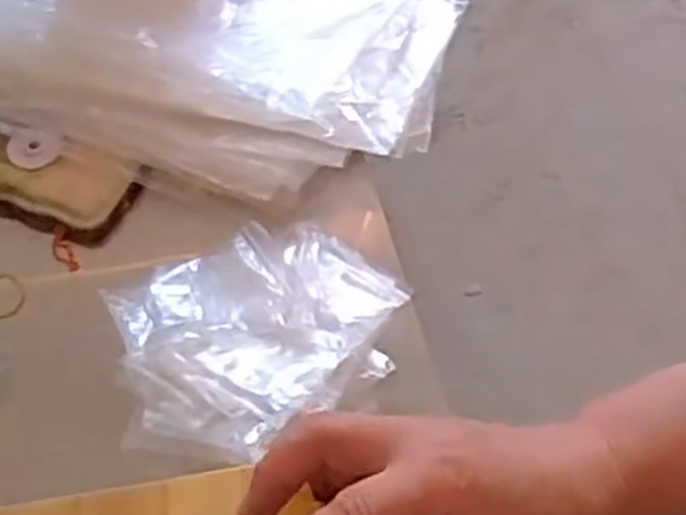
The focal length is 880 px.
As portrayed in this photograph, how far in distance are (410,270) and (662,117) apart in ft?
1.57

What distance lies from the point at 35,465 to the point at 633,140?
3.182 feet

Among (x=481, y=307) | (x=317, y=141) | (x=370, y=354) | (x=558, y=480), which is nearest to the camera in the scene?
(x=558, y=480)

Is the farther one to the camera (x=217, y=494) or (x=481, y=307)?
(x=481, y=307)

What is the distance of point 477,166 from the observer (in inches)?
45.70

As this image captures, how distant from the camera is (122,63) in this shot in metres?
0.55

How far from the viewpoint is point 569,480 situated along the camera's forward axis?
0.35m

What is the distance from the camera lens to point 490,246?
108.6 centimetres

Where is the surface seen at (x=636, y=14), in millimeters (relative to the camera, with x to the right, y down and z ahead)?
(458, -383, 1414)

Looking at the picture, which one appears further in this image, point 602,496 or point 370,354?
point 370,354

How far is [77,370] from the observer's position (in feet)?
1.69

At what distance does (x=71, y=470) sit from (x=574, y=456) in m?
0.30

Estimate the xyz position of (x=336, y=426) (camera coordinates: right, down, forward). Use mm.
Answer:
(-3, 67, 352)

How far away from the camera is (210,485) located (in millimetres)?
392

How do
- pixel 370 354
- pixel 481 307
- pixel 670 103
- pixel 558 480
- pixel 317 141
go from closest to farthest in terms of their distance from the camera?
pixel 558 480, pixel 370 354, pixel 317 141, pixel 481 307, pixel 670 103

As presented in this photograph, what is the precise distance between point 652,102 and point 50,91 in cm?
98.0

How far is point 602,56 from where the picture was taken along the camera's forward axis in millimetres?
1371

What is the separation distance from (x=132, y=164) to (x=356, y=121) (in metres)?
0.14

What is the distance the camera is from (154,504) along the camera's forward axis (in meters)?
0.38

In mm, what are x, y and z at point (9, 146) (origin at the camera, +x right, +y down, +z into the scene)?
(-216, -72, 549)

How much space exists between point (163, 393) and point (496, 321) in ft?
2.06

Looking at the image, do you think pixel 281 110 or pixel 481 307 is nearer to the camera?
pixel 281 110

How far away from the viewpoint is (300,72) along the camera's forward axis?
53.8 cm
